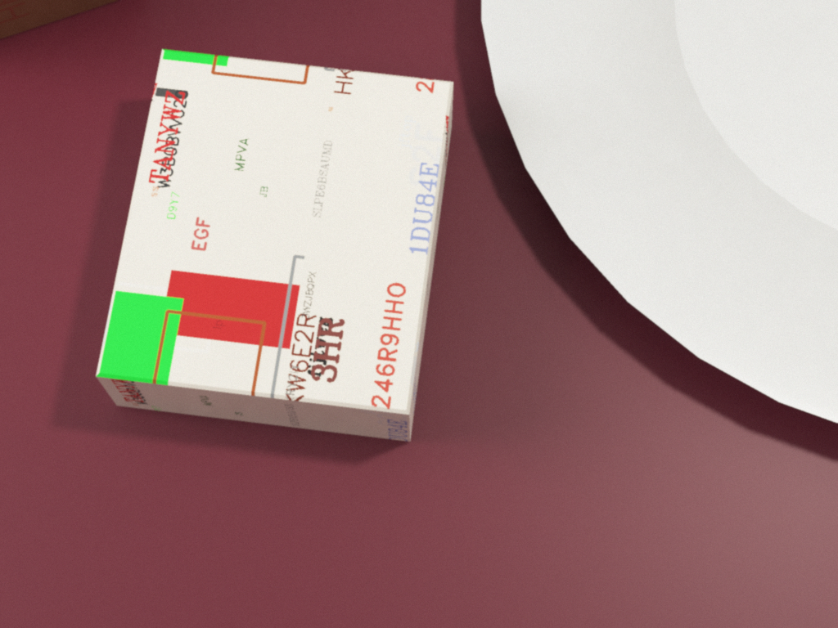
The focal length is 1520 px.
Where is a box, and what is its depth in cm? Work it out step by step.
Position in the image: (280, 245)
Endpoints: (251, 421), (298, 64)
Size in the image = sqrt((298 - 251)**2 + (421 - 64)**2) = 360 px
True size ~ 9.2 cm
Depth = focal length * true size / size in the image = 1520 * 9.2 / 360 = 38.8 cm
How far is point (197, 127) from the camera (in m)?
0.386
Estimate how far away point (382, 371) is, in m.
0.365
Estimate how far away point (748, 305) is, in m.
0.387
